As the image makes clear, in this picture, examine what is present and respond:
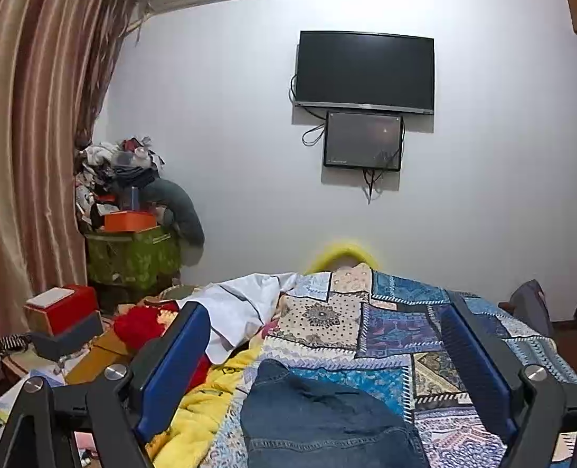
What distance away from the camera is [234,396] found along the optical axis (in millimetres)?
533

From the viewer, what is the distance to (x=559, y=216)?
4.733 feet

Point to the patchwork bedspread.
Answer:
(392,327)

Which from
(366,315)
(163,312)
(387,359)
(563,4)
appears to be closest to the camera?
(387,359)

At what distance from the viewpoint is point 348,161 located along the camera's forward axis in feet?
5.258

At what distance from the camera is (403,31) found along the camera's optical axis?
4.780 ft

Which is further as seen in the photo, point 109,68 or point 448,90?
point 109,68

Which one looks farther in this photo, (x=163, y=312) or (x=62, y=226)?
(x=62, y=226)

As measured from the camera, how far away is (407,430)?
0.382m

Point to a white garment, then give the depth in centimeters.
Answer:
(239, 306), 89.6 centimeters

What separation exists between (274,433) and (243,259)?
59.89 inches

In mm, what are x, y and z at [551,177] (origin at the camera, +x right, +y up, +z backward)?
(1524, 315, -1416)

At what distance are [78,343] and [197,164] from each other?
124.2cm

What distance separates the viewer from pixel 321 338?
790 millimetres

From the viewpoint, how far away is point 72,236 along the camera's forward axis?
150.7cm

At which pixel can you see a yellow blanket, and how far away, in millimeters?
(198,421), 441 millimeters

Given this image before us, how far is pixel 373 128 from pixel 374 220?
488mm

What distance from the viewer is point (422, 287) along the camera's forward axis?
1.007 meters

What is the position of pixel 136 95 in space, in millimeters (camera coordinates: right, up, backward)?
(-1033, 892, -1845)

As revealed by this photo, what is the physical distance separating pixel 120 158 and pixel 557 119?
100.71 inches
